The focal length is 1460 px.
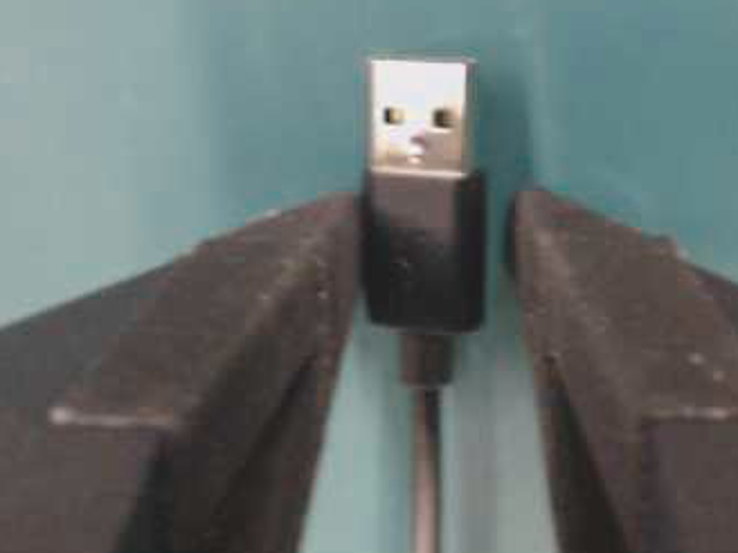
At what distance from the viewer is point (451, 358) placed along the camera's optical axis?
0.555 ft

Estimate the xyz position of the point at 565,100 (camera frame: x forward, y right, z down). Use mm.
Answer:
(154, 21, -19)

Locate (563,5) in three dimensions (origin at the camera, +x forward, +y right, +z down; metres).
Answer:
(0.151, 0.020, -0.028)

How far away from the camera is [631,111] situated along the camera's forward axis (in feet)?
0.51

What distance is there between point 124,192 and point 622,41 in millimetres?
55

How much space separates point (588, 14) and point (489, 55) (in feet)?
0.04

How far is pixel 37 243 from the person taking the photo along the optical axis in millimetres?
159

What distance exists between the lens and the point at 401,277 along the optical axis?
0.16 m

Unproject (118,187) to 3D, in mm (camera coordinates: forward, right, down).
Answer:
(157, -27, -10)

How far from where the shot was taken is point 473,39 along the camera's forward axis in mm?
152

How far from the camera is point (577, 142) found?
0.511 ft

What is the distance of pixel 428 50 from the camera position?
152mm

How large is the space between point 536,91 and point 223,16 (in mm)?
34

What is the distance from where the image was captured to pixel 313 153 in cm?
15.6

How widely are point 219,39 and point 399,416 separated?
0.157 ft

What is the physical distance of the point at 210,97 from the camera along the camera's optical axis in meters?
0.15

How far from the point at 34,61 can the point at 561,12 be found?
55mm
